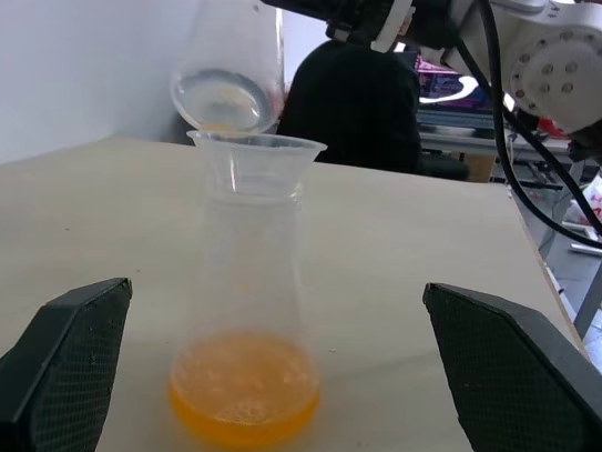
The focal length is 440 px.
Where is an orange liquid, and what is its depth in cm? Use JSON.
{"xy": [259, 404], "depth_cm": 24.4}
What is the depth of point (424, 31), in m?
0.270
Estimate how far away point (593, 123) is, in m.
0.260
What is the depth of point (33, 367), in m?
0.062
